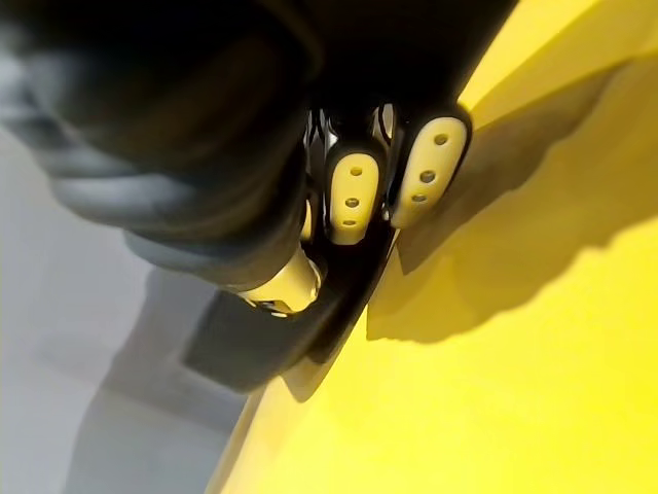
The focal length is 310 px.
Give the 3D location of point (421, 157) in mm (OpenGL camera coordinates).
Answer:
(24, 23, -73)

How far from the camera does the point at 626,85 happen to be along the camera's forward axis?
6.7cm

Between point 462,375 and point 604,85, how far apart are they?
0.091 metres

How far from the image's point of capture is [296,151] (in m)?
0.062

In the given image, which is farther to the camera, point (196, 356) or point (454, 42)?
point (196, 356)

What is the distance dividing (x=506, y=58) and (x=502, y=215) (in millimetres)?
44

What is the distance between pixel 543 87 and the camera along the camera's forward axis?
6.7 centimetres

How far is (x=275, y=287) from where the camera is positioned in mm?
84

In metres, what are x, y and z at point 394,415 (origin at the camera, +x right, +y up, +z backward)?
(0.020, -0.040, -0.079)

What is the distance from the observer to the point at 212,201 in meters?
0.049

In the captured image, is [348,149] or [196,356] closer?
[348,149]

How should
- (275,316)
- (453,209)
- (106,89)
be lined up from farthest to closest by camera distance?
(275,316)
(453,209)
(106,89)

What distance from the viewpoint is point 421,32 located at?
2.03 inches

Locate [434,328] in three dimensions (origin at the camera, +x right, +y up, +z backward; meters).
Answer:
(0.030, -0.018, -0.080)

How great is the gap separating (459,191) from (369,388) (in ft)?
0.211

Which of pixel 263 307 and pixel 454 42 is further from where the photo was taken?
pixel 263 307

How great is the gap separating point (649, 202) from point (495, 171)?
0.203ft

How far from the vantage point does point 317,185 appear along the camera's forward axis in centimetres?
8.8

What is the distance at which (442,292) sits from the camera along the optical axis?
14.0 centimetres

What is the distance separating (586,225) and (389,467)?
0.067 meters

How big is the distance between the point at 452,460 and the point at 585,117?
3.28 inches

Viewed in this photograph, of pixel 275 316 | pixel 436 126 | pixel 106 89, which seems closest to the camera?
pixel 106 89

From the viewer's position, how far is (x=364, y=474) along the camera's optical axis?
3.35 inches
